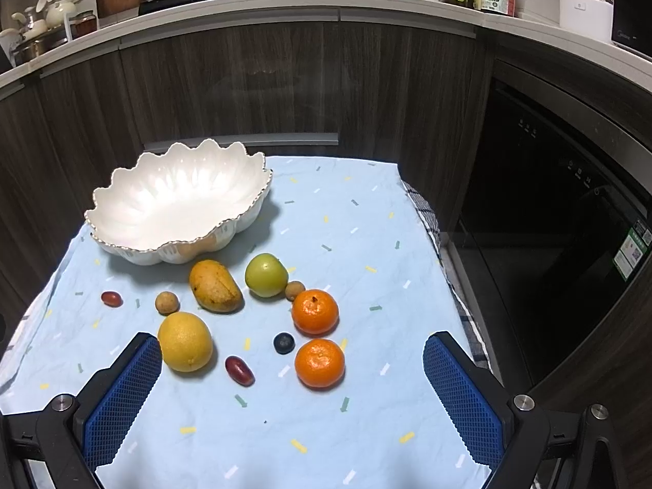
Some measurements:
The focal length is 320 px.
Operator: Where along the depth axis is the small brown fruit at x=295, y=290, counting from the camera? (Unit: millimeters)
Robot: about 344 mm
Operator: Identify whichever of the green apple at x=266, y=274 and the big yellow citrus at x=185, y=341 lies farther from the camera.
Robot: the green apple
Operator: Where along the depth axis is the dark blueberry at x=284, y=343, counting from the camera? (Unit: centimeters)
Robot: about 30.0 cm
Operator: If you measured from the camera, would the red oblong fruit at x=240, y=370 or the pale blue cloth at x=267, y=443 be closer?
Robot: the pale blue cloth
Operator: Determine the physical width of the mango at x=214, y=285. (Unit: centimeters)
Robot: about 4.8 cm
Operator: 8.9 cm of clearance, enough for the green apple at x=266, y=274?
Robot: yes
